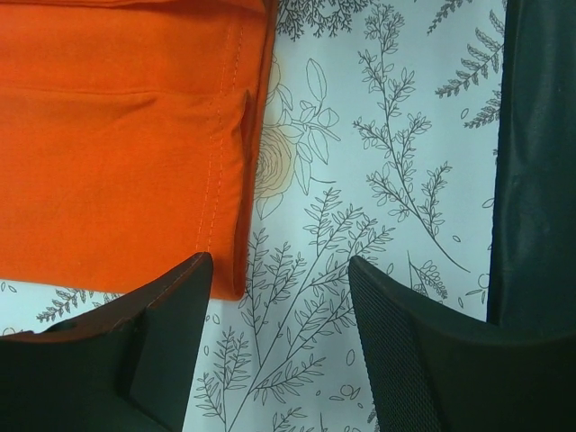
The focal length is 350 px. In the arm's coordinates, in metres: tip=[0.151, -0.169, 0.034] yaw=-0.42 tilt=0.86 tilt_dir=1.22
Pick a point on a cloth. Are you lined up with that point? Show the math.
Cloth: at (132, 99)
Spot straight below the gripper: (281, 255)
Error right in the picture ≈ -0.072 m
Error up in the picture ≈ 0.075 m
Picture right, in the arm's axes = (cos(yaw), sin(yaw)) = (cos(-0.42), sin(-0.42)) = (0.913, -0.408)
Picture up, in the arm's axes = (-sin(yaw), cos(yaw)) = (0.408, 0.913)
Move = error right * picture right + error up * picture up = -0.072 * (0.913, -0.408) + 0.075 * (0.408, 0.913) = (-0.035, 0.098) m
New position = tip + move = (0.151, -0.169) + (-0.035, 0.098) = (0.116, -0.071) m
Distance to move = sqrt((-0.035)^2 + 0.098^2) = 0.104 m
Lined up (within 0.02 m)? 0.104 >= 0.02, so no
